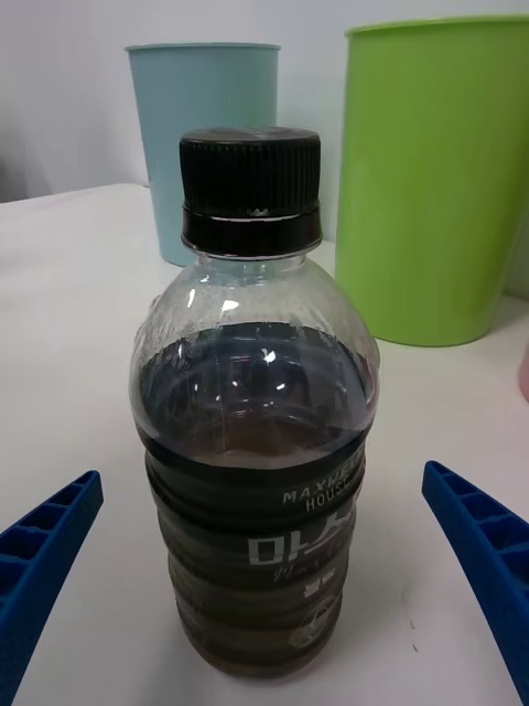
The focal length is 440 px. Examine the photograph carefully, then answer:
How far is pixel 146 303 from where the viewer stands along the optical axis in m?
0.441

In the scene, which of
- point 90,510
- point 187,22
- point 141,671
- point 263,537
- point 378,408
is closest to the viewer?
point 263,537

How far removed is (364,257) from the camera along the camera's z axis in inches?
14.06

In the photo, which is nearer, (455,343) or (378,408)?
(378,408)

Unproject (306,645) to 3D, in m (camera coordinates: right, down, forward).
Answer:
(0.017, 0.104, 0.153)

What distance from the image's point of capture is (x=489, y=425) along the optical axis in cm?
28.3

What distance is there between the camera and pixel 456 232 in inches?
12.28

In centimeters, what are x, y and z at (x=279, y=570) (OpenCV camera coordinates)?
(0.5, 6.0, 12.1)

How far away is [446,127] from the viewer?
0.908 ft

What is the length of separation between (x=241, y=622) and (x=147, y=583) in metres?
0.079

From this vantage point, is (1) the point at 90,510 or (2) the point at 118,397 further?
(2) the point at 118,397

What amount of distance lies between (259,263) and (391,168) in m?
0.260

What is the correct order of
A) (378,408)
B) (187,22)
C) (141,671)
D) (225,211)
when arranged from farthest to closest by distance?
(187,22)
(378,408)
(141,671)
(225,211)

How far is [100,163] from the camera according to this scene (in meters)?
1.017

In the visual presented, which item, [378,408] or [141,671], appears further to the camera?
[378,408]

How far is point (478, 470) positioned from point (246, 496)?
7.90 inches

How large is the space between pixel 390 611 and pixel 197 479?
0.445 feet

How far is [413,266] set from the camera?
33.3 cm

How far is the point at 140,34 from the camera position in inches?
28.47

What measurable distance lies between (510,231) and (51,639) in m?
0.377

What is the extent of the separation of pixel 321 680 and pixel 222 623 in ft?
0.187

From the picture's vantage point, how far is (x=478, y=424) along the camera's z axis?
28.5 cm

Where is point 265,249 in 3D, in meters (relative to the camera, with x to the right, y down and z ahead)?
(0.001, -0.022, 0.091)
